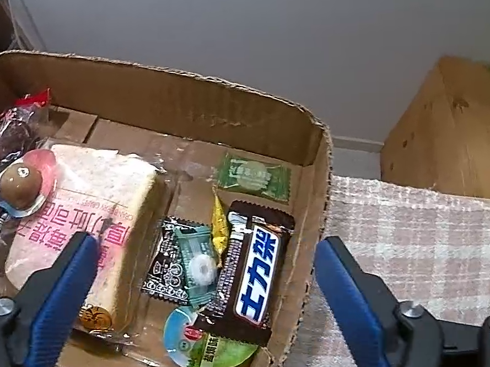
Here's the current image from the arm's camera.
relative to the small green candy packet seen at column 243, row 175, is the cardboard box seen at column 126, row 108 left or right in the picture?
[A] left
[B] right
A
is the small green candy packet less than 4 centimetres across
[A] No
[B] Yes
B
Is the cardboard box seen at column 126, row 108 to the right of the dark candy bar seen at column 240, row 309 or to the left of it, in the image?
[A] right
[B] left
B
Along the camera's depth axis, is the dark candy bar closer or farther than the cardboard box seen at column 126, row 108?
[A] closer
[B] farther
A
